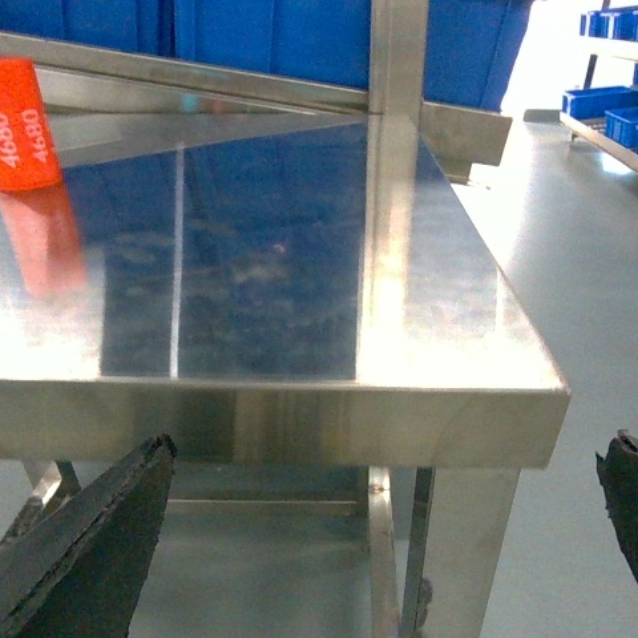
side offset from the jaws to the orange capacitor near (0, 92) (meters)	left 0.232
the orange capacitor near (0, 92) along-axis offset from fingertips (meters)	0.298
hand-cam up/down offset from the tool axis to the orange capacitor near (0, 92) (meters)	up 0.031
